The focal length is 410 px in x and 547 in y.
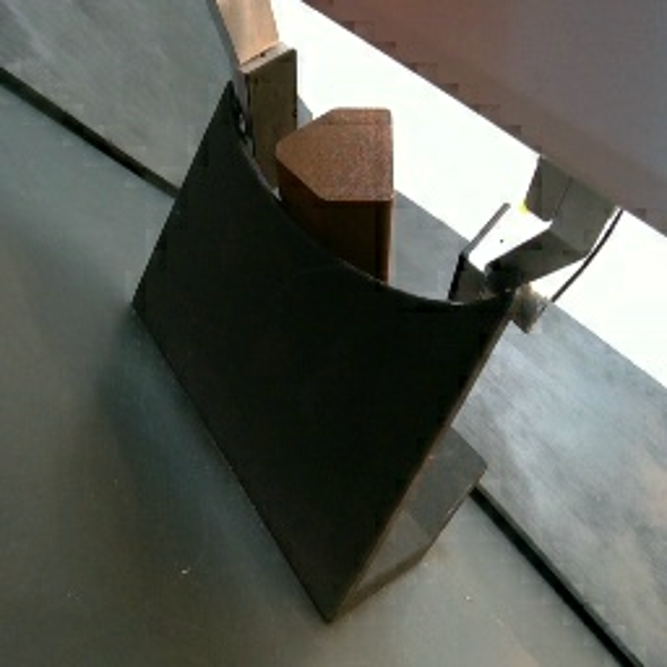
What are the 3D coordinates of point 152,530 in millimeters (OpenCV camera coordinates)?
(-37, 31, 87)

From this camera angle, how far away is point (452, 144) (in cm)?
60.6

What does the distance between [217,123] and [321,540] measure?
4.50 inches

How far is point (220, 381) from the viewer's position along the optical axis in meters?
0.13

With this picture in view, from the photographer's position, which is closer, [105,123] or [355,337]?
[355,337]

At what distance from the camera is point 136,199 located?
0.957 feet

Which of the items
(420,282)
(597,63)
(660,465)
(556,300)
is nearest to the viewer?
(597,63)

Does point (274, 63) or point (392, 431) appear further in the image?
point (274, 63)

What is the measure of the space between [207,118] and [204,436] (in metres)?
0.36

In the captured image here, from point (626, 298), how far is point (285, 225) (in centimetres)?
50.4

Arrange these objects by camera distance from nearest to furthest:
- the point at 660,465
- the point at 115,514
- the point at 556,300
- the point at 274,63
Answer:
the point at 115,514 < the point at 274,63 < the point at 660,465 < the point at 556,300

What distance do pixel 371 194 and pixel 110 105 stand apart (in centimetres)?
30.6

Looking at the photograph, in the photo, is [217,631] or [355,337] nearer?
[217,631]

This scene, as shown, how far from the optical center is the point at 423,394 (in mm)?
98

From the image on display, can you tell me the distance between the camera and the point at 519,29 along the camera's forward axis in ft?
0.22

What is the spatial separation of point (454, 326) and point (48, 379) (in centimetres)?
9.8

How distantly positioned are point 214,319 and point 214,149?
4.8cm

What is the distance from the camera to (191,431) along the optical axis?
0.12m

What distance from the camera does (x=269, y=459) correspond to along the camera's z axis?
4.65 inches

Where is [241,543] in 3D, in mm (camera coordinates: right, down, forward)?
(-21, 39, 102)

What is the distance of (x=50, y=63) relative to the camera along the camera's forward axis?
11.48 inches

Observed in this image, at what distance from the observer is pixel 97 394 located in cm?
10.7

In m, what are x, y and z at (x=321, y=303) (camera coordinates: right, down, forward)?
(-0.001, -0.007, 0.115)
